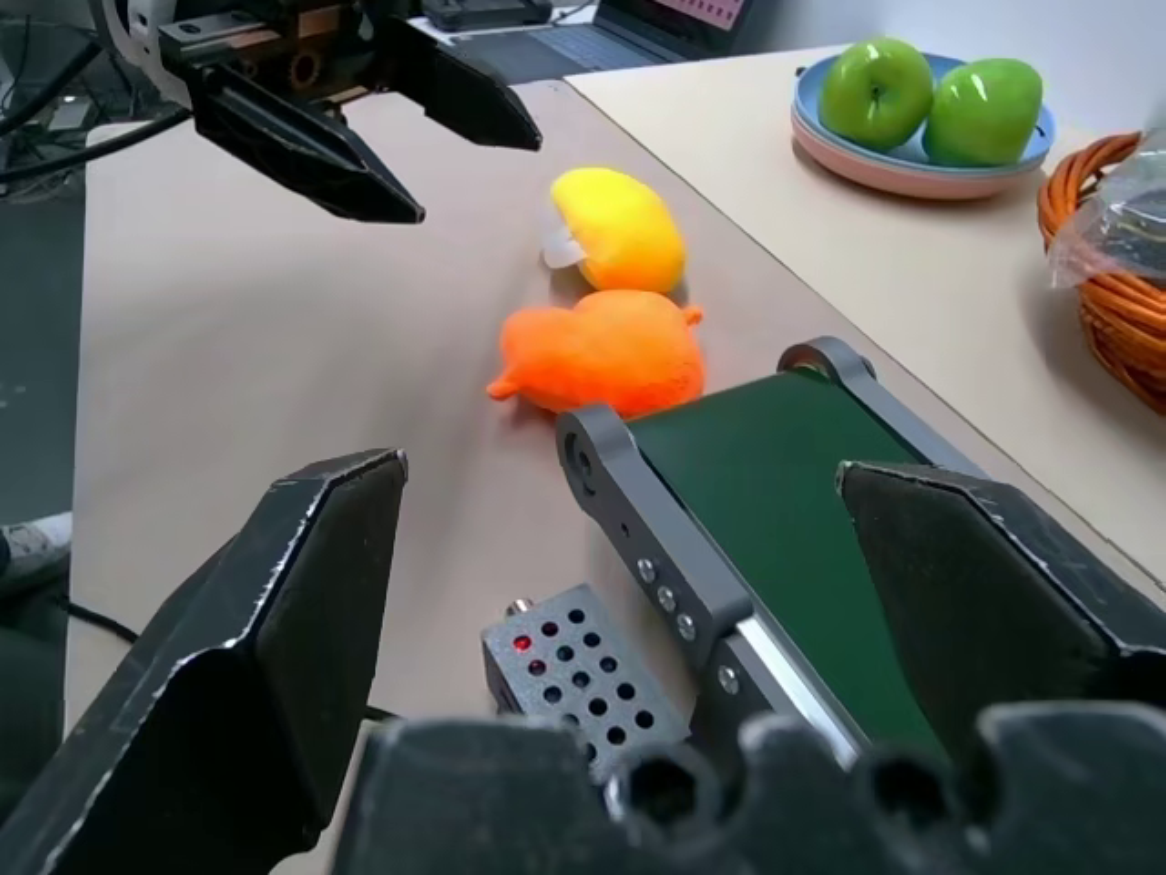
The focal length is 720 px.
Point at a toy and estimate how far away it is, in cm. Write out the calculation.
Pixel: (622, 350)
Opposite edges: (501, 345), (702, 358)
Apparent size = √((702 − 501)² + (358 − 345)²) = 201 px
True size ≈ 9.2 cm
Distance = focal length × true size / apparent size = 720 × 9.2 / 201 = 33.0 cm
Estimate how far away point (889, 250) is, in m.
0.477
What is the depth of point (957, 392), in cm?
36.8
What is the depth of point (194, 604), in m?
0.062
